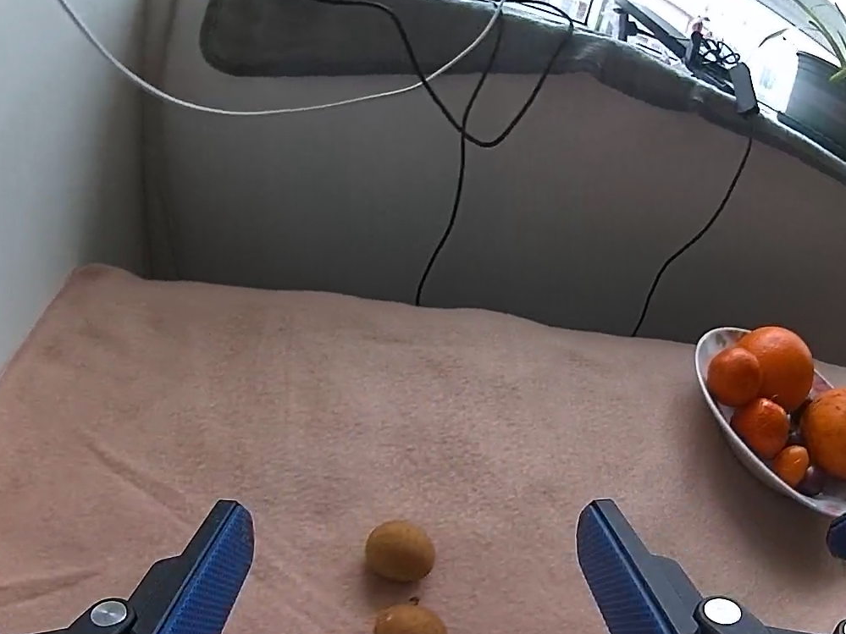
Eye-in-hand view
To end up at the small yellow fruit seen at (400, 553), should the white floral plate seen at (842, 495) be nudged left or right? Left.
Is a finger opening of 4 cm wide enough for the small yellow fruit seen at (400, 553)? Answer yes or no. Yes.
